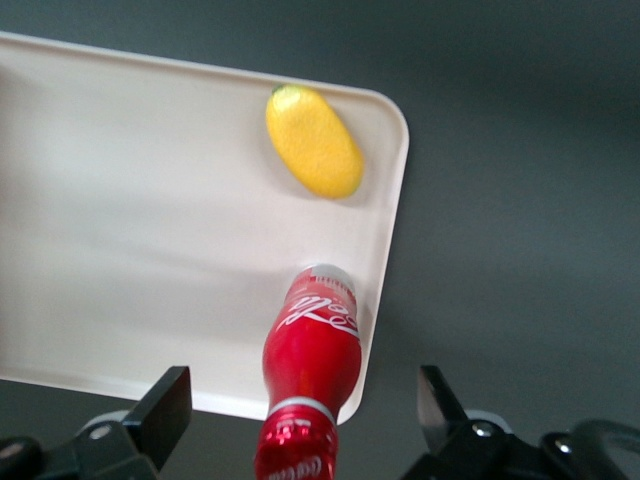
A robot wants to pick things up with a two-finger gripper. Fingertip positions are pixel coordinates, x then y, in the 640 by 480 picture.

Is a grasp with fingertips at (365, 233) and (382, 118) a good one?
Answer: No

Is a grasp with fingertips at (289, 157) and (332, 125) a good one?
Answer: No

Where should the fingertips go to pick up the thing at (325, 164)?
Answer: [[276, 174], [353, 116]]

